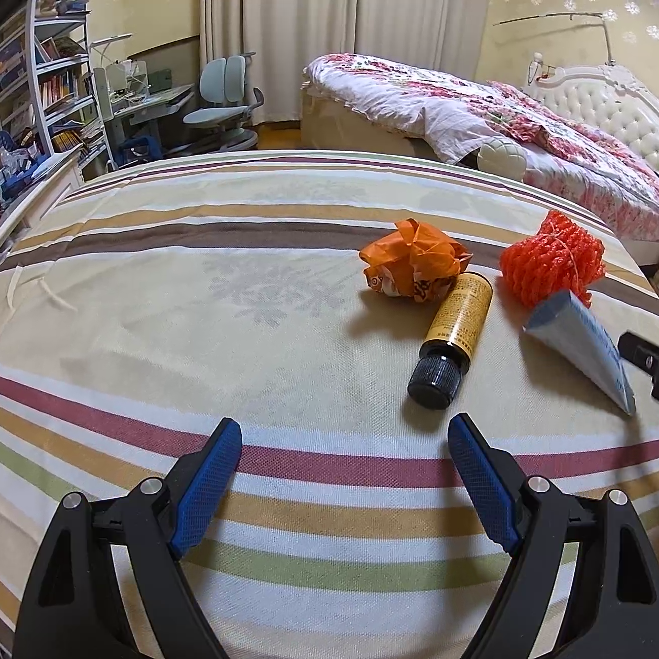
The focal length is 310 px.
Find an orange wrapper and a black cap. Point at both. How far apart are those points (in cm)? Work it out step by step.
Orange wrapper: pixel (416, 261), depth ≈ 13.2 cm
Black cap: pixel (436, 376), depth ≈ 11.6 cm
Difference across the image ≈ 4.9 cm
Depth difference = 13.2 - 11.6 = 1.6 cm
Straight-line distance = √(difference across the image² + depth difference²) = √(4.9² + 1.6²) = 5.2 cm
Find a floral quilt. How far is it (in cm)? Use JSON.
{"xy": [580, 163], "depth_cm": 53.5}
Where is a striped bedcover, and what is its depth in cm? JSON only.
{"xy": [177, 296], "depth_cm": 15.9}
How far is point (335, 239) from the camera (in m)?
0.19
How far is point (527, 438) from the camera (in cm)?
11.7
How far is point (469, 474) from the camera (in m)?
0.09
